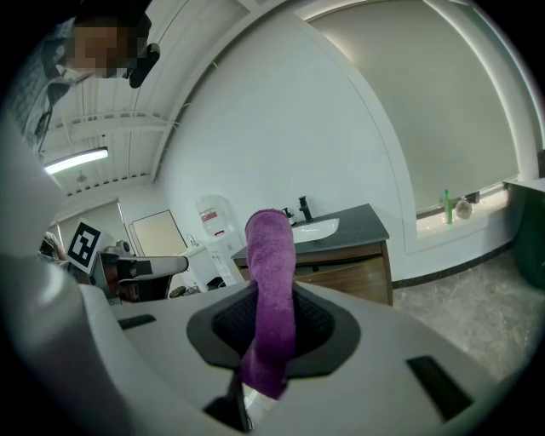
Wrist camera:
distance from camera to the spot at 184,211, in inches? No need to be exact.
81 inches
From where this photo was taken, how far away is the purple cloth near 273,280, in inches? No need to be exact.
3 inches
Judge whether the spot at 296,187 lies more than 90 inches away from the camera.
no
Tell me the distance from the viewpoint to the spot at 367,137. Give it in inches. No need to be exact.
23 inches
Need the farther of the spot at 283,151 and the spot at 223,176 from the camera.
the spot at 223,176
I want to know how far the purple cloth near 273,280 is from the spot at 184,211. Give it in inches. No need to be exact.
100 inches
